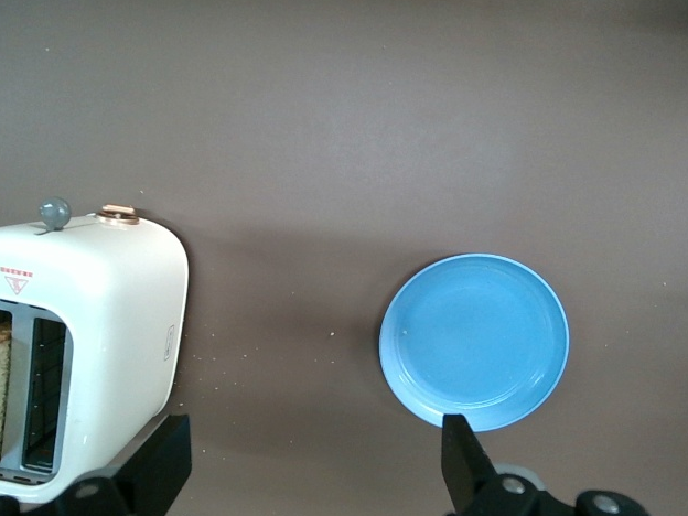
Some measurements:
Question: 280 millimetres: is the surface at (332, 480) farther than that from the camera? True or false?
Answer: True

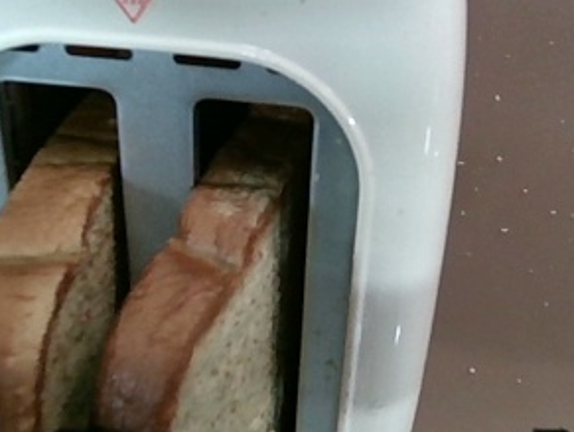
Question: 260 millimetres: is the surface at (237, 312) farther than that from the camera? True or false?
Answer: False

